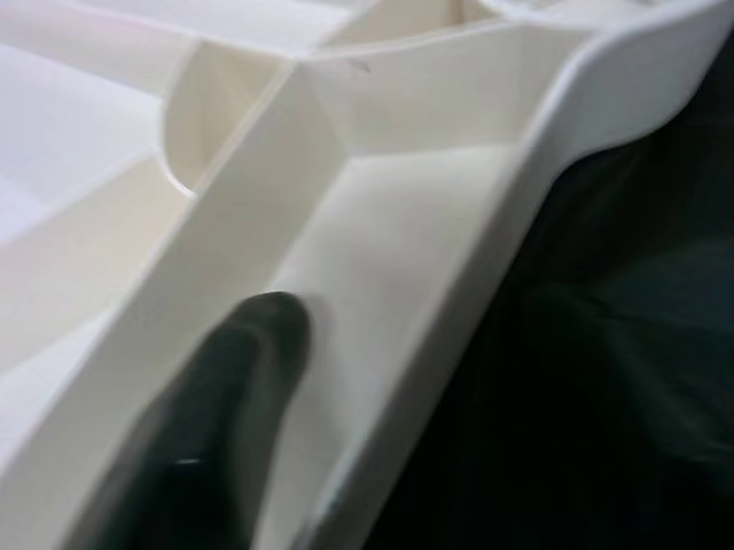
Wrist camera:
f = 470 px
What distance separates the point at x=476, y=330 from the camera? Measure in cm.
It's 9.9 cm away.
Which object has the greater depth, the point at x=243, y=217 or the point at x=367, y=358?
It would be the point at x=243, y=217.
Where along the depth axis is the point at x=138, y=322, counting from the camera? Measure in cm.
10.6 cm.
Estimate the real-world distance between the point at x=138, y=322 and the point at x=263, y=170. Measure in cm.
Estimated: 4.7 cm.
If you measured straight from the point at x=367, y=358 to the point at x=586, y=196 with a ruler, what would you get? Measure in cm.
~6.3 cm
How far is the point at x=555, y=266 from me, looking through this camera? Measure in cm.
10.3 cm, roughly.
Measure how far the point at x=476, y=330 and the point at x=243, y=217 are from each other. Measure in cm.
Roughly 6.5 cm in a straight line.
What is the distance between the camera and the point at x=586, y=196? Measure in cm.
That's 11.0 cm.
